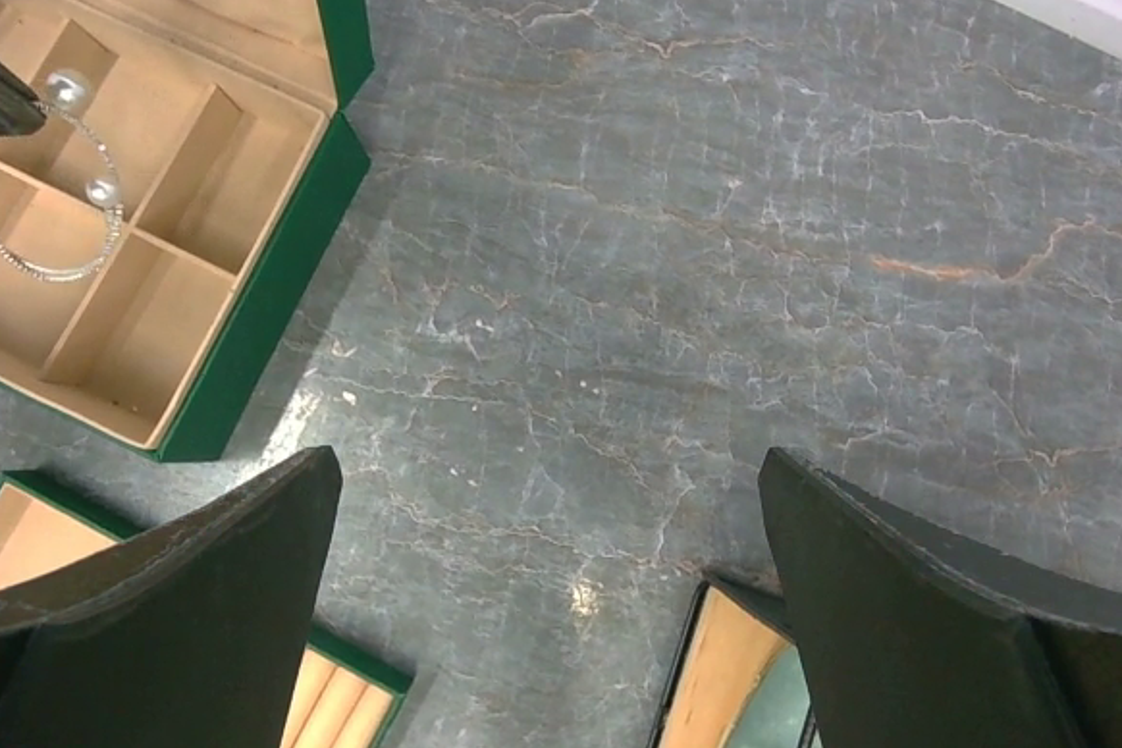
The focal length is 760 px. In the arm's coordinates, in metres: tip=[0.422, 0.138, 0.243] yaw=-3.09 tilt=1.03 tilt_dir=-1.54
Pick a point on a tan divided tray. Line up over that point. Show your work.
Tan divided tray: at (24, 540)
Going straight down, the gripper lands at: (541, 479)
Offset right in the picture ≈ -0.250 m
Offset up in the picture ≈ -0.027 m
Picture right, in the arm's axes = (cos(yaw), sin(yaw)) = (cos(-3.09), sin(-3.09)) = (-0.999, -0.052)
Picture up, in the arm's axes = (-sin(yaw), cos(yaw)) = (0.052, -0.999)
Move = offset right · picture right + offset up · picture up = -0.250 · (-0.999, -0.052) + (-0.027) · (0.052, -0.999) = (0.248, 0.040) m
Target = tip + move = (0.422, 0.138) + (0.248, 0.040) = (0.670, 0.178) m
Length of the move = √(0.248² + 0.040²) = 0.251 m
Lined up before moving (within 0.02 m)? 0.251 ≥ 0.02, so no
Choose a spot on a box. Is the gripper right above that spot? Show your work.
Box: at (216, 31)
Going straight down, the gripper lands at: (541, 479)
Offset right in the picture ≈ -0.145 m
Offset up in the picture ≈ 0.199 m
Picture right, in the arm's axes = (cos(yaw), sin(yaw)) = (cos(-3.09), sin(-3.09)) = (-0.999, -0.052)
Picture up, in the arm's axes = (-sin(yaw), cos(yaw)) = (0.052, -0.999)
Move = offset right · picture right + offset up · picture up = -0.145 · (-0.999, -0.052) + 0.199 · (0.052, -0.999) = (0.155, -0.191) m
Target = tip + move = (0.422, 0.138) + (0.155, -0.191) = (0.577, -0.053) m
Length of the move = √(0.155² + (-0.191)²) = 0.246 m
Lined up (within 0.02 m)? 0.246 ≥ 0.02, so no
